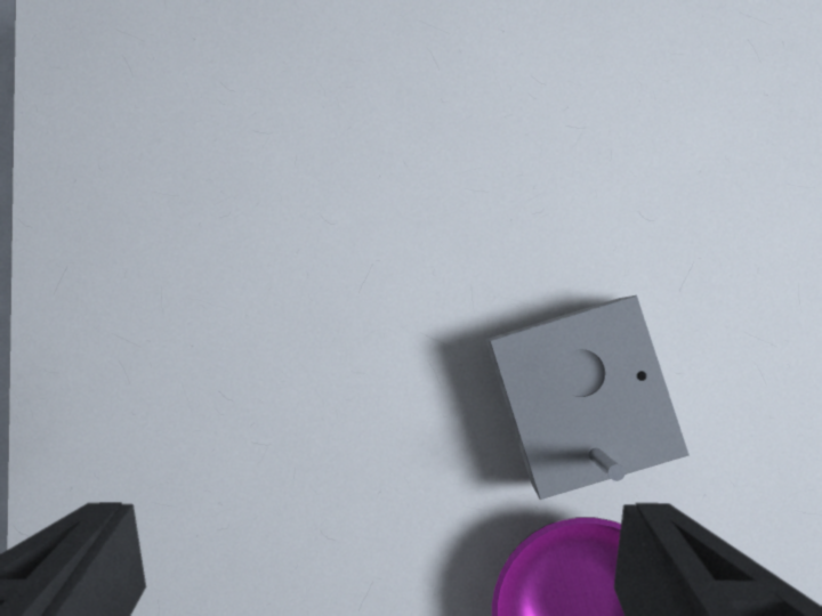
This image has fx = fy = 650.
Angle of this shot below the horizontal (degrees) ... 87 deg
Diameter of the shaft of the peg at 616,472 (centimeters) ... 0.7 cm
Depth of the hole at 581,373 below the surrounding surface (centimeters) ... 0.3 cm
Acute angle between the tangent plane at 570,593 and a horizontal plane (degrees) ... 0 deg
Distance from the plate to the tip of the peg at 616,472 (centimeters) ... 3.8 cm
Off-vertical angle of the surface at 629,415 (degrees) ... 90 deg
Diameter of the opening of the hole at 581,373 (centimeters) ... 2.3 cm
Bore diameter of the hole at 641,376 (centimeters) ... 0.5 cm
